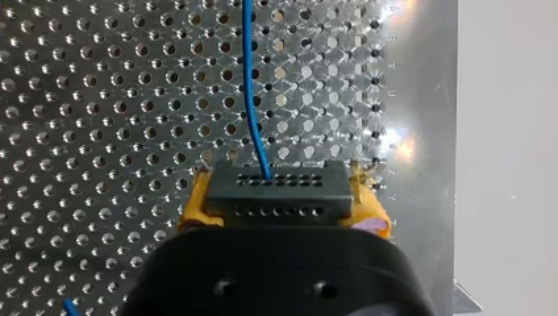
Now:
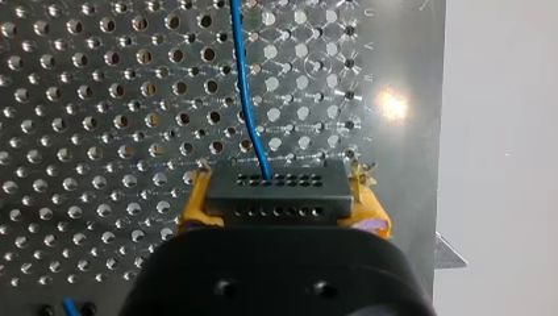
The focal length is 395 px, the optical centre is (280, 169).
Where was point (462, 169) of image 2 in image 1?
[475, 223]
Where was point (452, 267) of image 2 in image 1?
[468, 312]
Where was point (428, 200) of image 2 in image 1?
[446, 252]
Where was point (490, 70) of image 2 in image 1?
[496, 138]
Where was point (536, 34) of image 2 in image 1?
[535, 108]
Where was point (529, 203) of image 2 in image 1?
[537, 254]
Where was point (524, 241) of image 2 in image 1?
[534, 288]
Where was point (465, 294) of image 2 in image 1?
out of view
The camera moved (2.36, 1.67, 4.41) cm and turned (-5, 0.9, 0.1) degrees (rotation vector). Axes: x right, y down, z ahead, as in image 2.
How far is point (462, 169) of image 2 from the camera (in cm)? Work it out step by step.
Match in image 1: (475, 223)
Lens distortion: small
With the camera's turn undone = (475, 223) rotated by (5, -0.9, -0.1) degrees = (466, 188)
Shift in y = 188 - 169 = 19 px
Pixels from centre = 188 - 169 = 19 px
Depth = (focal length * move down - pixels from centre * move ahead) / shift = (395 * 1.67 - 19 * 4.41) / 19 = (659.65 - 83.79) / 19 = 575.86 / 19 = 30.3 cm
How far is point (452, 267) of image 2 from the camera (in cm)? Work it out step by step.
Match in image 1: (468, 312)
Lens distortion: small
With the camera's turn undone = (468, 312) rotated by (5, -0.9, -0.1) degrees = (456, 273)
Shift in y = 273 - 267 = 6 px, too small to triangulate
Estimated depth: about 31.7 cm
